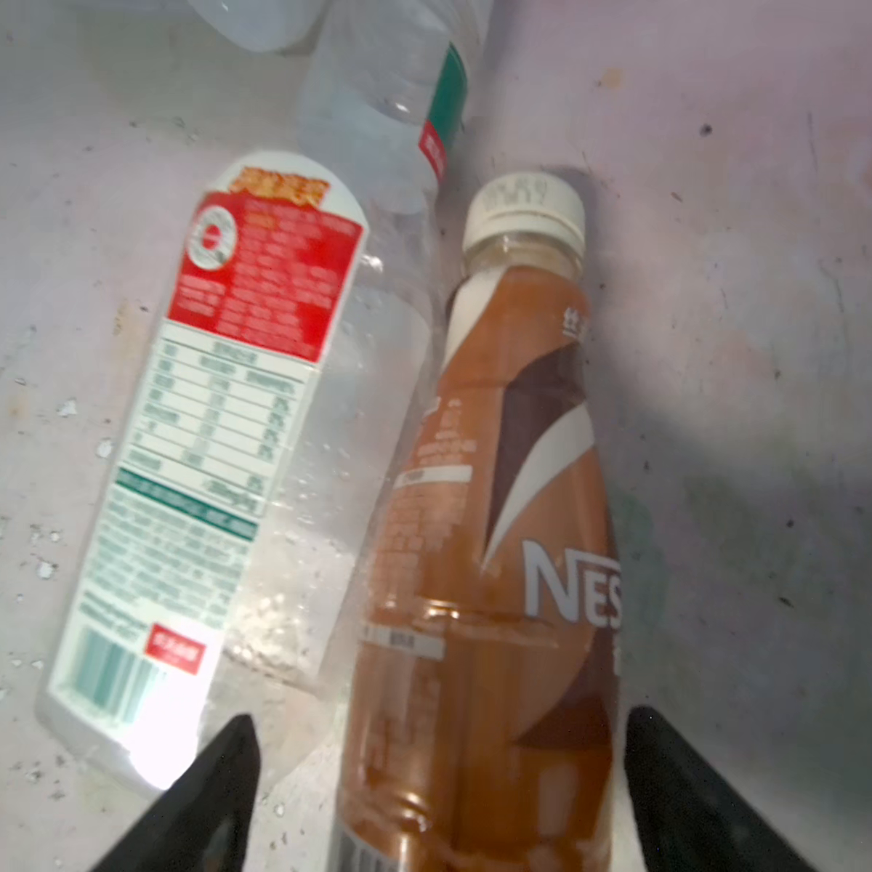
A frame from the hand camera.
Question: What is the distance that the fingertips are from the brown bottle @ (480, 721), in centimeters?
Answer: The brown bottle @ (480, 721) is 1.6 centimeters away.

